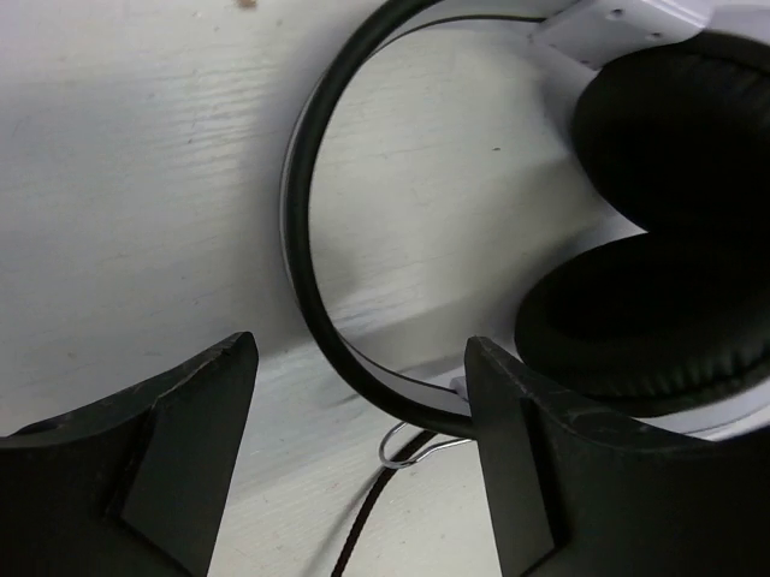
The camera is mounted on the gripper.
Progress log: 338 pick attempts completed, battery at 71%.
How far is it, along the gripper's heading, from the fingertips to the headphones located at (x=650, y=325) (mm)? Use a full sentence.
Looking down the gripper's axis, the fingertips are behind the headphones located at (x=650, y=325) by 15 mm.
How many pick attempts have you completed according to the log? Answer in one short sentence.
I have completed 338 pick attempts.
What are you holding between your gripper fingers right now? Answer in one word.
Nothing
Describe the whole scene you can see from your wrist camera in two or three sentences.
A pair of headphones with a black headband and dark padded ear cups lies on a pale, scuffed surface. A thin dark cord and a bent loop of metal wire are near the lower part of the headband. Two dark gripper fingers reach in from the bottom of the view, open and apart.
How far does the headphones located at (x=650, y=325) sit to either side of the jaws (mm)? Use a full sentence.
Centering the tool tip on the headphones located at (x=650, y=325) calls for a sideways translation of 102 mm right.
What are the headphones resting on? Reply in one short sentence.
The headphones are resting on a pale, whitish surface.
